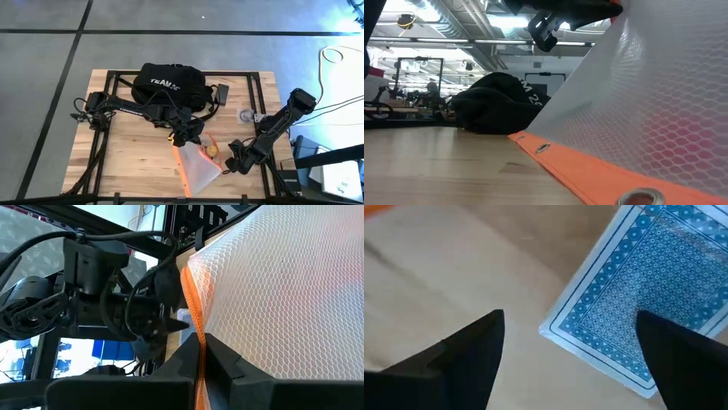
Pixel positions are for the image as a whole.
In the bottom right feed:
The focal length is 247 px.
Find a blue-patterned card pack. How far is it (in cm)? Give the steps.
Position in the image: (665, 273)
Edges: (599, 240), (727, 326)
Apparent size = √((727 - 599)² + (326 - 240)²) = 154 px
Real size ≈ 7.7 cm
Depth = focal length · real size / apparent size = 247 · 7.7 / 154 = 12.4 cm
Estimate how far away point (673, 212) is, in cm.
10.9
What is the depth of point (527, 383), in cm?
15.6
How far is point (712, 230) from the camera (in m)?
0.109
